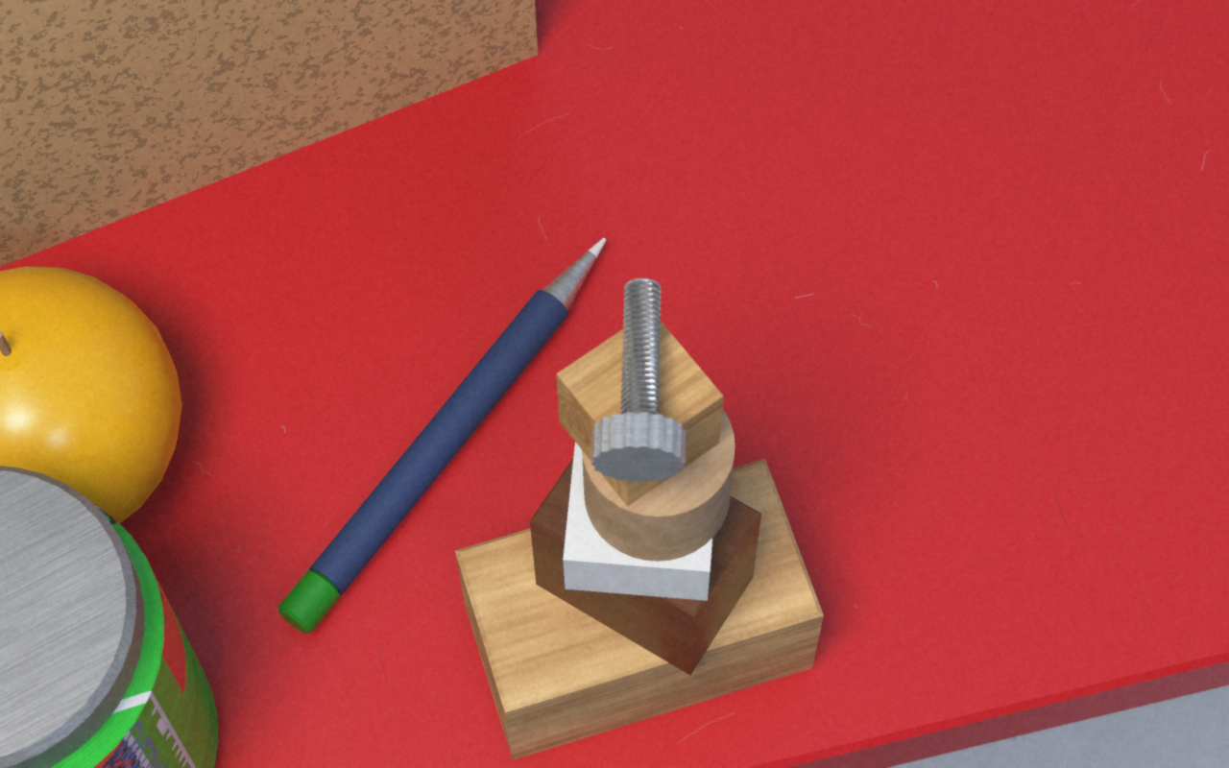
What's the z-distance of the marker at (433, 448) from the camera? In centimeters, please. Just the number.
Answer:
68.3
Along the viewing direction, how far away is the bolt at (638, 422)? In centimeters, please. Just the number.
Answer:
49.9
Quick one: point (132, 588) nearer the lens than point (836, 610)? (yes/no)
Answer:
yes
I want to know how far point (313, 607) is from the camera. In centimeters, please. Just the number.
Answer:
66.5
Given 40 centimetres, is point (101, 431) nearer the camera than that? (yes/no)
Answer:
no
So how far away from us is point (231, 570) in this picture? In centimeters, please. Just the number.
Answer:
68.1
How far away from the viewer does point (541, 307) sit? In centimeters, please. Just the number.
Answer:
70.1
